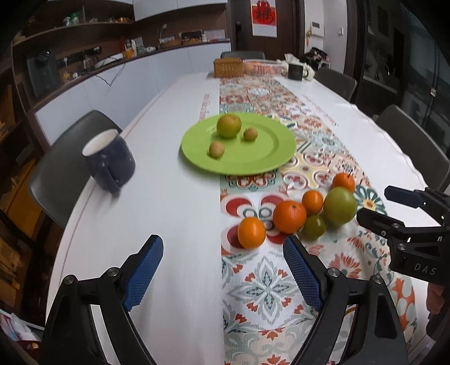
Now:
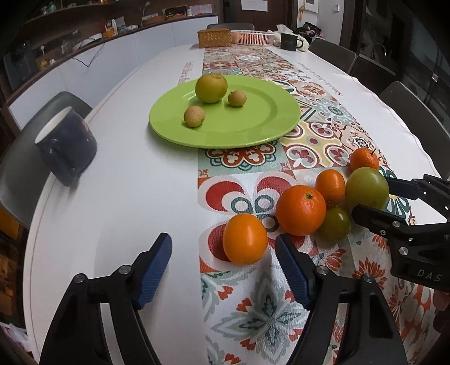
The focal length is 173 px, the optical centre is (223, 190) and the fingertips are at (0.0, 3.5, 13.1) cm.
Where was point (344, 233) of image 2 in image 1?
[321, 233]
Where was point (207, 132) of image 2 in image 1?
[227, 162]
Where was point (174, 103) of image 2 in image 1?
[200, 136]
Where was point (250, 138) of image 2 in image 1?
[257, 167]
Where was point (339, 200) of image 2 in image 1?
[318, 211]
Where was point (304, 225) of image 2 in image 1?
[290, 226]
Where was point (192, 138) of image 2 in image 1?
[215, 166]
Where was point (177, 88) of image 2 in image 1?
[200, 123]
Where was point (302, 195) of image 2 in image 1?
[288, 207]
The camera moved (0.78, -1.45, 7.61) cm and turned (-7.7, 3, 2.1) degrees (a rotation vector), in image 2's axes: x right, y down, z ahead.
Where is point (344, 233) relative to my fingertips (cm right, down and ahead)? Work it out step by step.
Match in image 1: (321, 233)
Lens distortion: too large to triangulate
Depth by eye ≈ 11.4 cm
Right of the camera ≈ 10.0 cm
Down from the camera ≈ 3.5 cm
From the fingertips = (right, down, depth) − fingertips = (10.0, 3.5, 11.4) − (0.0, 3.5, 13.1) = (10.0, 0.0, -1.7) cm
Between the fingers? no
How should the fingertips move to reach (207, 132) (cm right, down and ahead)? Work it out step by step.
Match in image 1: (227, 162)
Lens distortion: small
With the camera's turn undone = (227, 162) rotated by (7.7, -3, -2.1) degrees = (216, 137)
Parallax in x = 216 − 207 = 9 px, too small to triangulate
Depth by eye ≈ 19.8 cm
Right of the camera ≈ -1.8 cm
Down from the camera ≈ -7.0 cm
From the fingertips = (right, down, depth) − fingertips = (-1.8, -7.0, 19.8) − (0.0, 3.5, 13.1) = (-1.8, -10.5, 6.7) cm
Between the fingers? no
